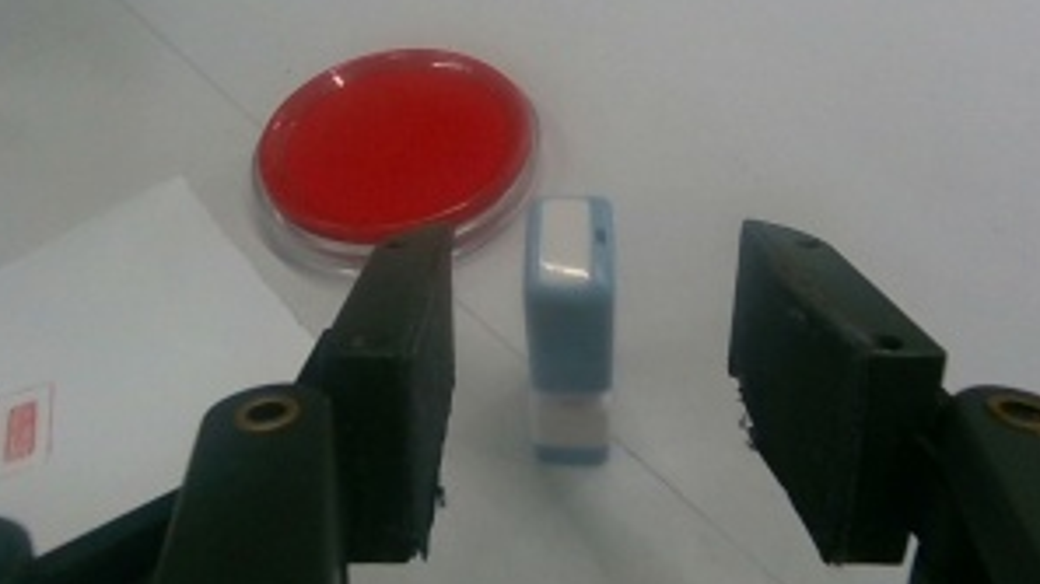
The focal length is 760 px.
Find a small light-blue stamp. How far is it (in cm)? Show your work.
Position in the image: (569, 326)
Edges: (527, 330), (611, 330)
Size in the image = 611 - 527 = 84 px
True size ≈ 1.4 cm
Distance = focal length * true size / size in the image = 760 * 1.4 / 84 = 12.7 cm
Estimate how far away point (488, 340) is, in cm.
18.4
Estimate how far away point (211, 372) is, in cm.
18.3
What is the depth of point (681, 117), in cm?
23.2
